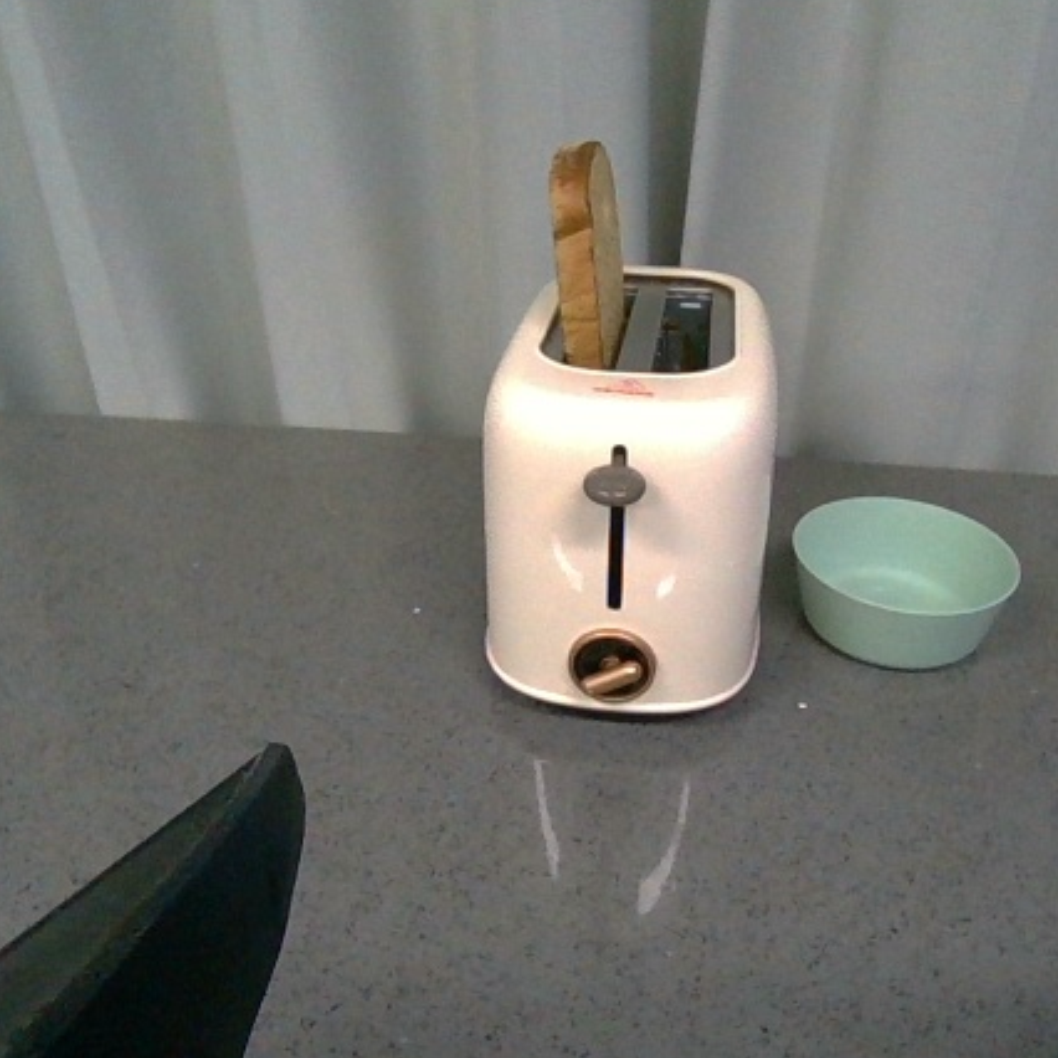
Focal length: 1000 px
direction to move the bread slice seen at 587,239 to reach the mint-green bowl seen at 907,582, left or right: right
Camera depth of the mint-green bowl seen at 907,582 relative to the cream toaster seen at 627,470: farther.
Left/right direction to push the mint-green bowl seen at 907,582 to the cream toaster seen at 627,470: left.
The mint-green bowl seen at 907,582 is the target; the vertical direction the bread slice seen at 587,239 needs to travel in the image is down.
